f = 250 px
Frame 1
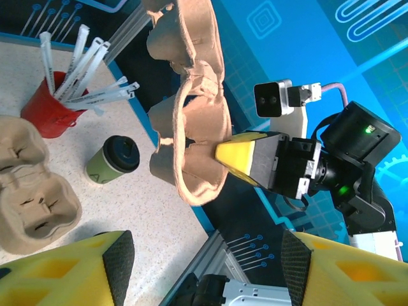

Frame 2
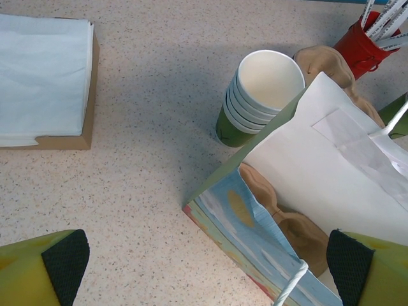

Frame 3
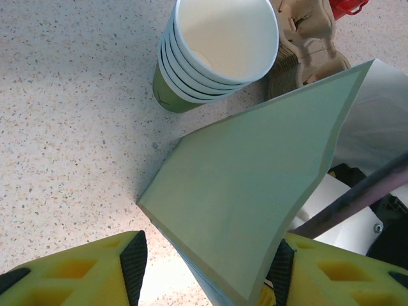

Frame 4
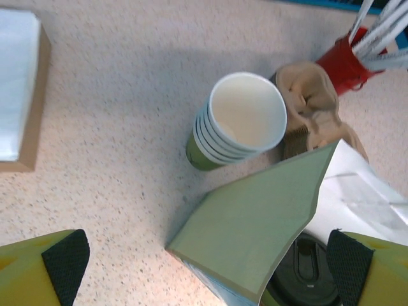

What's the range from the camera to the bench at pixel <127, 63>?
About 42.0 centimeters from the camera.

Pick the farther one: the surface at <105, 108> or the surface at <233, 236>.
It's the surface at <105, 108>.

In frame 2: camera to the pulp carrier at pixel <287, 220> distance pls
Estimated at 36.9 centimeters.

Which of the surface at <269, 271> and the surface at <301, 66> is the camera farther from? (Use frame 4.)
The surface at <301, 66>, by depth.

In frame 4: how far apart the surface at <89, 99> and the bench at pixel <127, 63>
roughly 9.1 centimeters

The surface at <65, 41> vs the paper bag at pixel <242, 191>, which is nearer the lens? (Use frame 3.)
Pretty sure it's the paper bag at pixel <242, 191>.

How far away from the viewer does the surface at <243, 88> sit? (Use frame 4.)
27.6 centimeters from the camera.

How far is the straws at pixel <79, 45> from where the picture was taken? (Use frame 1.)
About 49.1 centimeters from the camera.

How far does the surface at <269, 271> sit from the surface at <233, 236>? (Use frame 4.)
6.5 centimeters

